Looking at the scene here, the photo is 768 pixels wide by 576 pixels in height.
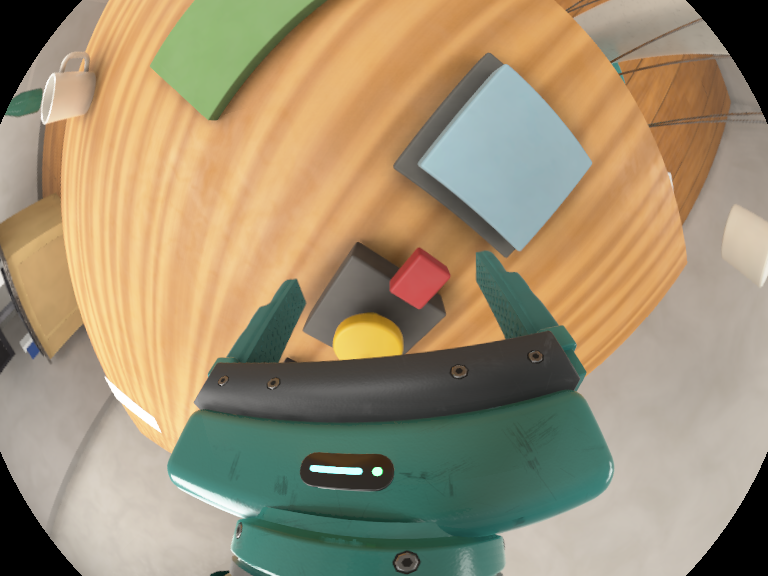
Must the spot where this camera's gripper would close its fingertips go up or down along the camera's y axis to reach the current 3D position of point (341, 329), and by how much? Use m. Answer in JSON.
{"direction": "down", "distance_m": 0.044}

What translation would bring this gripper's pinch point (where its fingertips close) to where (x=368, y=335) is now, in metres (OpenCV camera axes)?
(-0.015, 0.049, 0.077)

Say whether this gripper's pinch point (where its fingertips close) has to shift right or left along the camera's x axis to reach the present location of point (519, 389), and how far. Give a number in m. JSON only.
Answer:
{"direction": "right", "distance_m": 0.030}

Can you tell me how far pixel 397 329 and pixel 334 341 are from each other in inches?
2.44

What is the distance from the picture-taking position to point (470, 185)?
18.0 centimetres

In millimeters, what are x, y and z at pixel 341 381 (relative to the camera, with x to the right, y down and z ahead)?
(-11, 24, 61)

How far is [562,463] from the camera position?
0.030 meters

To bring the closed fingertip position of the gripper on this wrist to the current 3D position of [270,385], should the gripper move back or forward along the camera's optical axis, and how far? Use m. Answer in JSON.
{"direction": "back", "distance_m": 0.090}

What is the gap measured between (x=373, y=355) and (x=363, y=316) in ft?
0.142

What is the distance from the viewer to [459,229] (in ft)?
0.836

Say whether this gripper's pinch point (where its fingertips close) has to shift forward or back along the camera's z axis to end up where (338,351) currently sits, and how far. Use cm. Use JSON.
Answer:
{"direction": "forward", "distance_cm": 9.0}

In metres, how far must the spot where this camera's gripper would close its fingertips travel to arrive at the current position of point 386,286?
0.095

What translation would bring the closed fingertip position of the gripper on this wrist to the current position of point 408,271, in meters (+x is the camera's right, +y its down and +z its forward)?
(0.020, -0.008, 0.057)

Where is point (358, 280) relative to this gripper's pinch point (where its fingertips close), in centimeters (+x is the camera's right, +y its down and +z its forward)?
(-2.6, -0.2, 9.3)

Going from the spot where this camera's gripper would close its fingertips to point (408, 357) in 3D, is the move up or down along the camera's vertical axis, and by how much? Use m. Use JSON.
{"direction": "down", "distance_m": 0.024}

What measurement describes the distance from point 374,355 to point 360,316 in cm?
4.4

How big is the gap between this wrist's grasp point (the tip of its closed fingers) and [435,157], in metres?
0.102

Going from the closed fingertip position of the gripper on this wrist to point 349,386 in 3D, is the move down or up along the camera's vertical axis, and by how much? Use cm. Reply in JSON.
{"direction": "down", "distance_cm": 3.0}

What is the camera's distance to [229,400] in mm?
59

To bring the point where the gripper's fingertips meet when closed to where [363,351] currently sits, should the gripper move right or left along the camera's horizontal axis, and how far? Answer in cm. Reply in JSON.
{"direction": "left", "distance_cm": 2.1}
